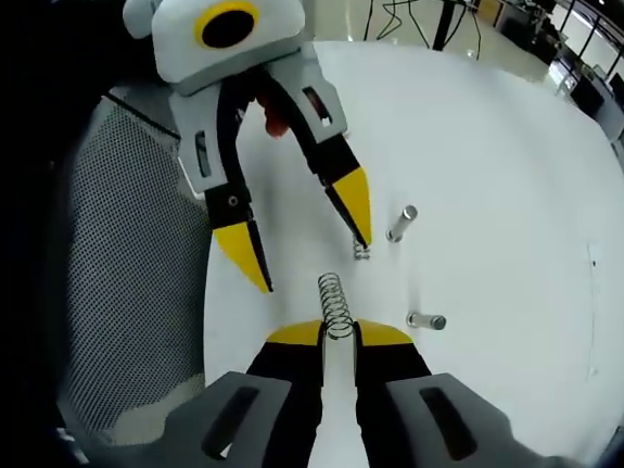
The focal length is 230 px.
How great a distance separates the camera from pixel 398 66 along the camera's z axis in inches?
12.46

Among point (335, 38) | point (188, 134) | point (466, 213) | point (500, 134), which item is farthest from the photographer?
point (335, 38)

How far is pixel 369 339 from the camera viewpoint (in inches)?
3.47

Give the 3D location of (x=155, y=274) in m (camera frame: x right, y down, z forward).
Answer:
(-0.165, 0.044, 0.200)

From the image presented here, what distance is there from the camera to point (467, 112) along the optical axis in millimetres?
269

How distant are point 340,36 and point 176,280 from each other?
2553mm

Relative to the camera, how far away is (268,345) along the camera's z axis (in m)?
0.084

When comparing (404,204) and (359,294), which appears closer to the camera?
(359,294)

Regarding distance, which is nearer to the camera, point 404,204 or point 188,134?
point 188,134

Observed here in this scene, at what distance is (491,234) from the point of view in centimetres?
20.6

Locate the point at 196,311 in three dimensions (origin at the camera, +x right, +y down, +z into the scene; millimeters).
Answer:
(-139, 93, 241)

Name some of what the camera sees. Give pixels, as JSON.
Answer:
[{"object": "mesh chair", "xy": [126, 237]}]

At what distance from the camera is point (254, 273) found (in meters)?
0.131

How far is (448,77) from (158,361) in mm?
619

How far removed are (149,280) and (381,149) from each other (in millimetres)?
301

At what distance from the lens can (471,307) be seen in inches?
7.29

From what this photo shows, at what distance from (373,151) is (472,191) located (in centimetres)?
13.3

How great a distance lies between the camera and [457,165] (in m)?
0.239
